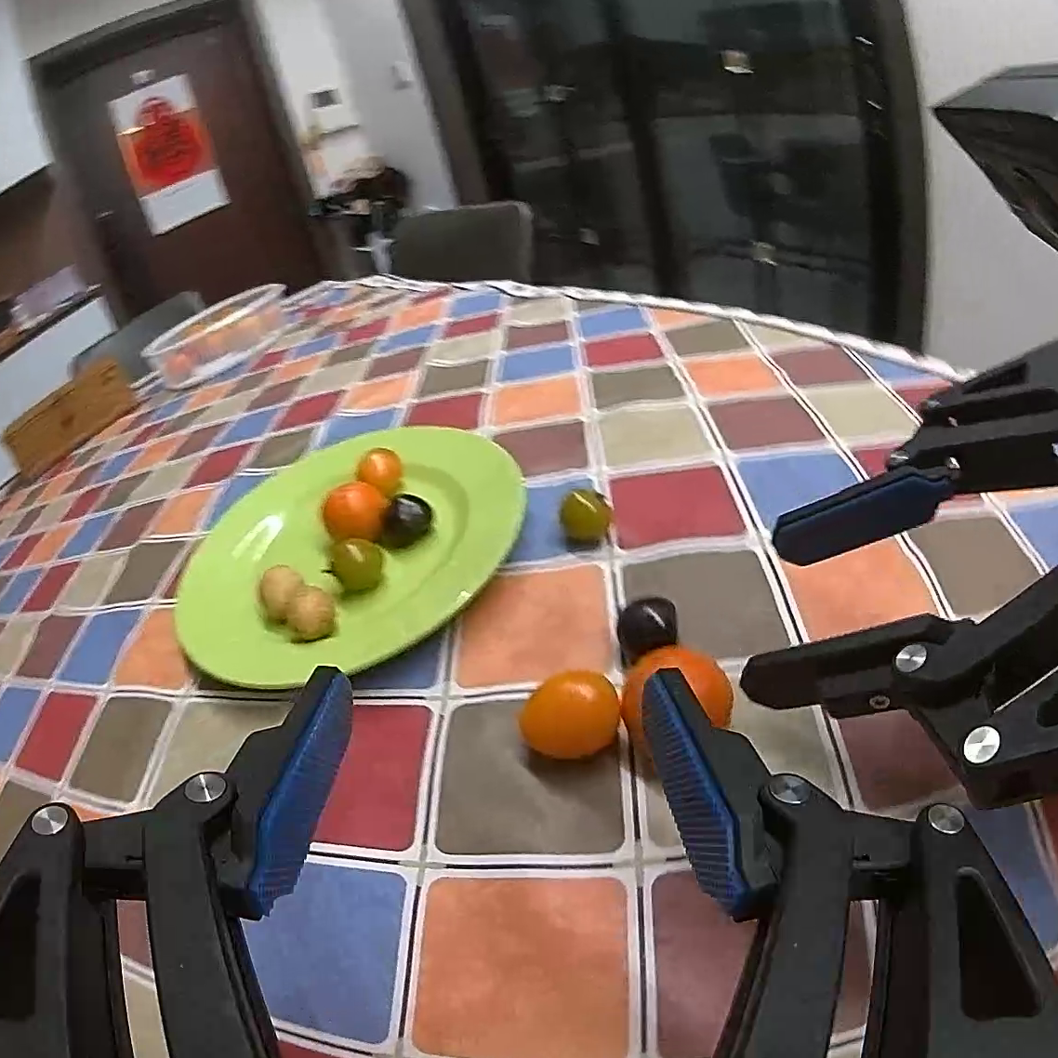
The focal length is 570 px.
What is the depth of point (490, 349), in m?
0.54
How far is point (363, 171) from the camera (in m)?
1.88
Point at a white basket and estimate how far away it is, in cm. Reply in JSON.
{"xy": [211, 342], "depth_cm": 76.5}
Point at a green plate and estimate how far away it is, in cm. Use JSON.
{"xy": [469, 481], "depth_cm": 33.6}
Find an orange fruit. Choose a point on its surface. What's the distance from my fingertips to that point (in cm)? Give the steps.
Where the fingertips would meet: at (496, 680), depth ≈ 13.1 cm
Orange fruit: at (573, 715), depth ≈ 18.6 cm
Ahead = object depth - fingertip depth = 18.6 - 13.1 = 5.5 cm
Right of the fingertips ≈ 2.6 cm
Down from the fingertips ≈ 2.8 cm
Straight-line distance = sqrt(ahead^2 + right^2 + down^2) = sqrt(5.5^2 + 2.6^2 + 2.8^2) = 6.7 cm
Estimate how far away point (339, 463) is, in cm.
39.1
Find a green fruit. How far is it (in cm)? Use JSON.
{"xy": [355, 560], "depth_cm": 28.6}
